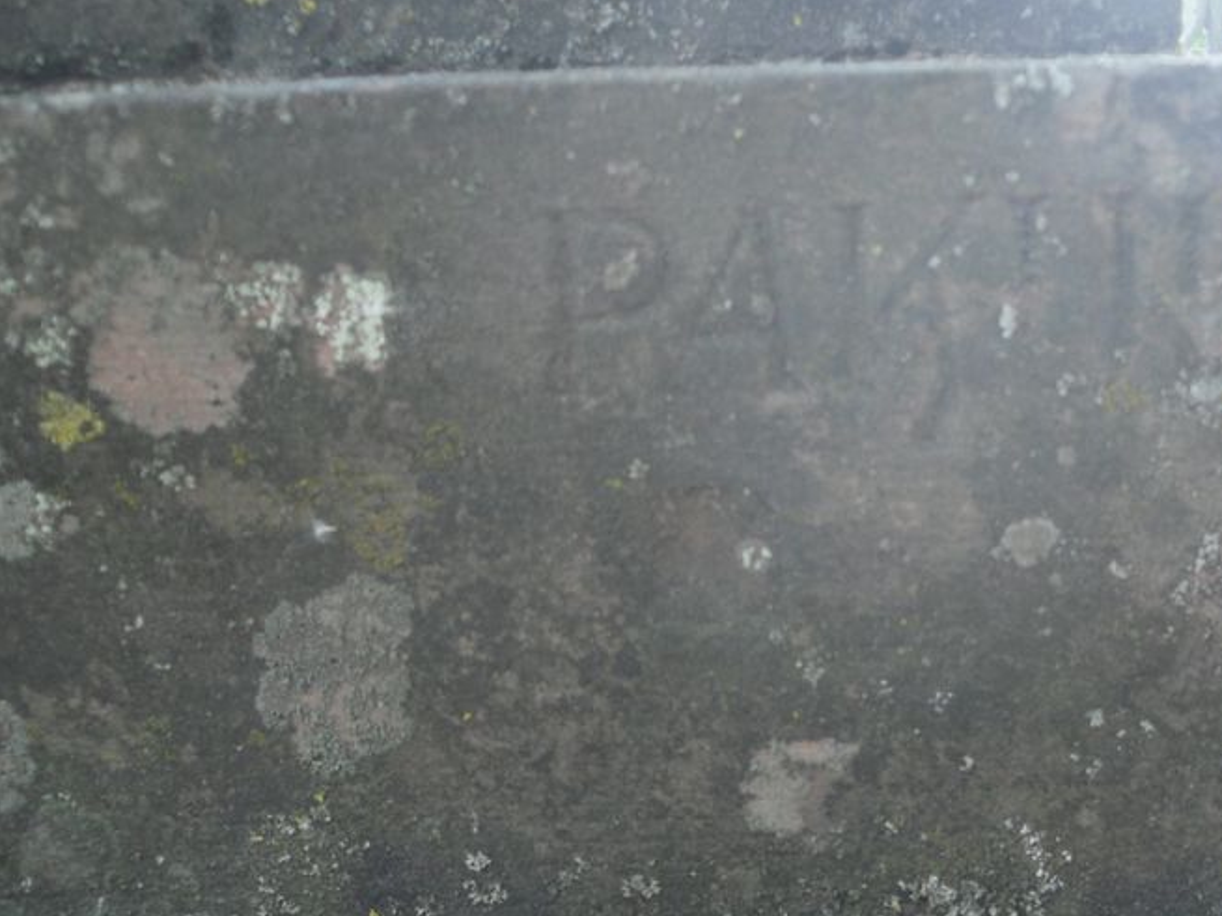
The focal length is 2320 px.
**Estimate the distance that separates the carved inscription at column 806, row 291 and the lichen patch at column 338, row 674.**
19.0 centimetres

**how wide would u say the lichen patch at column 338, row 674 is**
4.9 centimetres

